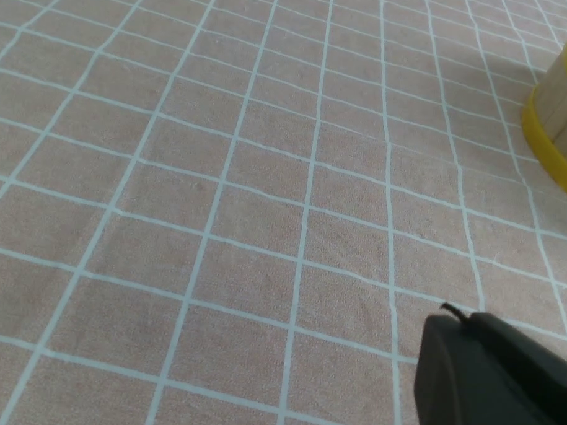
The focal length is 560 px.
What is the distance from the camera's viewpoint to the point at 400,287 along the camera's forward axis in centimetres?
30.5

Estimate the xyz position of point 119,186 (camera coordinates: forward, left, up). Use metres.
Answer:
(0.293, 0.087, 0.014)

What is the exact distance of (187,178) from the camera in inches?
12.36

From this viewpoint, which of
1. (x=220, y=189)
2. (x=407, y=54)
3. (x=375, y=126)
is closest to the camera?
(x=220, y=189)

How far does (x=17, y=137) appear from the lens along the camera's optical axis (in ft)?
0.952

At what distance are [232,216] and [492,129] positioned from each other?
0.862 feet

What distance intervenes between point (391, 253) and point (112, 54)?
0.749 feet

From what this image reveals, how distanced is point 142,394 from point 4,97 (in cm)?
19.5

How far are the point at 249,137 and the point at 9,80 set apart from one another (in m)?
0.147

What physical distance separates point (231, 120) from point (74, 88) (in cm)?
10.0

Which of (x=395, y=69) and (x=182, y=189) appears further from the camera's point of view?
(x=395, y=69)

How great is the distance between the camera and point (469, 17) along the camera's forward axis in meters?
0.648

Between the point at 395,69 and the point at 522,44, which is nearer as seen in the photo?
the point at 395,69

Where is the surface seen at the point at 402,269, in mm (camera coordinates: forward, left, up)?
(315, -65, -31)

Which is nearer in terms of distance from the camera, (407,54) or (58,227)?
(58,227)

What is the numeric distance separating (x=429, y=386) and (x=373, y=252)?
0.688 ft

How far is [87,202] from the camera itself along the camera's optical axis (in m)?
0.278

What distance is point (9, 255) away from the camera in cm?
24.1

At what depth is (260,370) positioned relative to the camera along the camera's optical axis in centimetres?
24.1

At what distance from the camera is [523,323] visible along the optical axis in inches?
12.35

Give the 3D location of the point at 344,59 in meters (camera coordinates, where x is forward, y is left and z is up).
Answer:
(0.480, -0.051, 0.130)

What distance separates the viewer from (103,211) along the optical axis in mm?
277

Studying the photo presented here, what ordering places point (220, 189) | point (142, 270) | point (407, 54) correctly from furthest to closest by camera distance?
1. point (407, 54)
2. point (220, 189)
3. point (142, 270)
